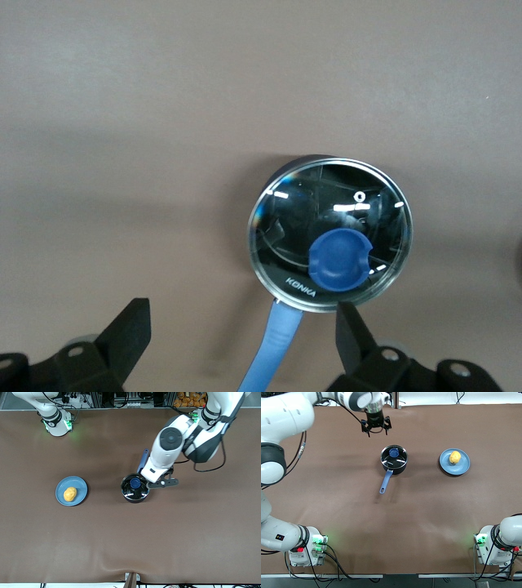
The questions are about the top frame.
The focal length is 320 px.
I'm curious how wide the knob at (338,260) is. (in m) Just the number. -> 0.056
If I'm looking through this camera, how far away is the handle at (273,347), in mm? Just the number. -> 356
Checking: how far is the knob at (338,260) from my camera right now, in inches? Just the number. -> 11.3
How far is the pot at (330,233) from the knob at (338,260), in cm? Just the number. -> 2.8
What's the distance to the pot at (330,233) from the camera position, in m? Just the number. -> 0.278
